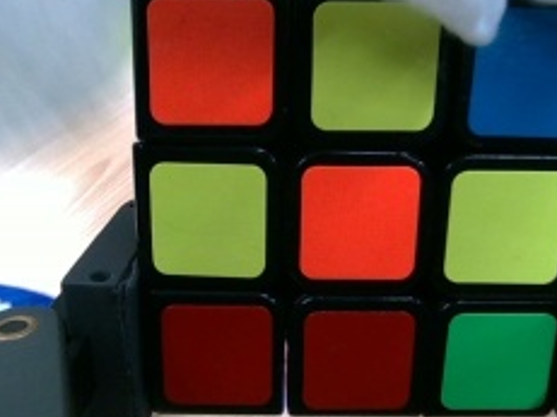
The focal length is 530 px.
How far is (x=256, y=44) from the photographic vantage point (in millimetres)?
68

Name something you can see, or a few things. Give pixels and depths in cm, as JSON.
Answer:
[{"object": "colour-tiled puzzle cube", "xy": [365, 186], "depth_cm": 7.2}]

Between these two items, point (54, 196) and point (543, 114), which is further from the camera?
point (54, 196)

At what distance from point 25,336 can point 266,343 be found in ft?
0.109

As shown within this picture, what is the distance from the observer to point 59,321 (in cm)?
7.1

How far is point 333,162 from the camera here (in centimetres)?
7.2

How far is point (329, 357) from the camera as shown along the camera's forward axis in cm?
7.8

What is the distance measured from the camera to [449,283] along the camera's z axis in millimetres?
75

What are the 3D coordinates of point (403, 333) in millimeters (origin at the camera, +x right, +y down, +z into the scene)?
(18, 18, 76)

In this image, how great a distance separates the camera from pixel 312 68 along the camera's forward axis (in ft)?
0.227

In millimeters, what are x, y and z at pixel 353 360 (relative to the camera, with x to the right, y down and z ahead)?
(11, 23, 78)

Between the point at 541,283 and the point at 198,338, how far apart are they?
5.0cm

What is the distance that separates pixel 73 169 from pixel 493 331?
0.272m

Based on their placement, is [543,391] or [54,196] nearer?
[543,391]

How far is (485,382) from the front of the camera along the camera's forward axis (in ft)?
0.256

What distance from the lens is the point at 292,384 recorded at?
79 millimetres

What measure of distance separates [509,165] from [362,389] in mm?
39
